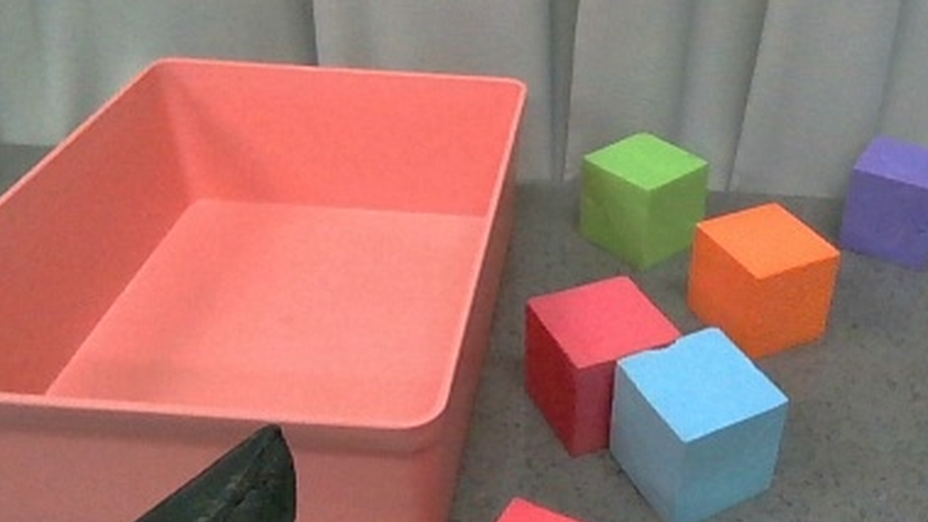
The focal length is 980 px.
The gap from the gripper tips to the resting blue block seen at x=696, y=412 is around 13.1 inches.
